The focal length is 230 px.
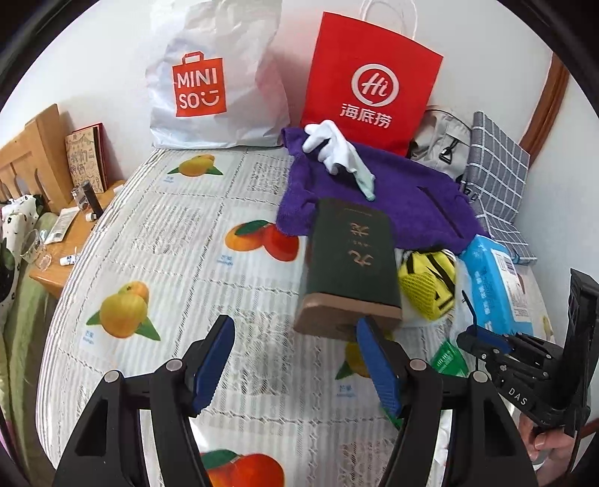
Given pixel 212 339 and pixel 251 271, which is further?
pixel 251 271

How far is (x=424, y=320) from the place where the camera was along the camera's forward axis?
0.753 feet

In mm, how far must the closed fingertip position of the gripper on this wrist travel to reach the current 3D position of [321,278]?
45

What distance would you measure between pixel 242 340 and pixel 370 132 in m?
0.410

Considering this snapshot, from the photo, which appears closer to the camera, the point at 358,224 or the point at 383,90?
the point at 358,224

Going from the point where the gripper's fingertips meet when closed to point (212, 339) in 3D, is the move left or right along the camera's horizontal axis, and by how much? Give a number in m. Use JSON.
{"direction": "left", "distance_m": 0.035}

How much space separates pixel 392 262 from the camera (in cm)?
18.6

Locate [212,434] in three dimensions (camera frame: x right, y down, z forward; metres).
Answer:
(-0.066, 0.138, 0.135)

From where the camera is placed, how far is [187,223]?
251 millimetres

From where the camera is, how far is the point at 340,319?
0.543 ft

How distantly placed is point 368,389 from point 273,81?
1.372ft

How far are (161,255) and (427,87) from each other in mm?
499

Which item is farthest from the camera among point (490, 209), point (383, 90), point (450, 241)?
point (490, 209)

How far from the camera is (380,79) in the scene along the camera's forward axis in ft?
0.936

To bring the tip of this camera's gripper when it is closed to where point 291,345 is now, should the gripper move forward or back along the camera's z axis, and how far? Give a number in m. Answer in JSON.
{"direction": "forward", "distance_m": 0.063}

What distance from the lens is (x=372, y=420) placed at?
16.0 centimetres

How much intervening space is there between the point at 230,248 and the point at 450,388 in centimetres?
22.9

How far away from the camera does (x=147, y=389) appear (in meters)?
0.062

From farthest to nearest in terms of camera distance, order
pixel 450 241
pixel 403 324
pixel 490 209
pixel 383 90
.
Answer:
pixel 490 209
pixel 383 90
pixel 450 241
pixel 403 324

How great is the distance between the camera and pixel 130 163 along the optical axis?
1.669ft

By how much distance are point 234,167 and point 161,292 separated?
21.8 cm

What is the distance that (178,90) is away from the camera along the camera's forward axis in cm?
23.8

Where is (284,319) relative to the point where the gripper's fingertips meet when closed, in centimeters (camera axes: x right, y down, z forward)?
(-1.0, 2.0, 7.6)

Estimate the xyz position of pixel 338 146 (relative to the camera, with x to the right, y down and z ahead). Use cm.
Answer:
(5.8, -15.5, 28.3)

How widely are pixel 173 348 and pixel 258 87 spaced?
0.333 metres

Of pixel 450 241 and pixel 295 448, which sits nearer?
pixel 295 448

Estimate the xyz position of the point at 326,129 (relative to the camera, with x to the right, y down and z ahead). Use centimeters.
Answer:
(4.6, -19.3, 30.0)
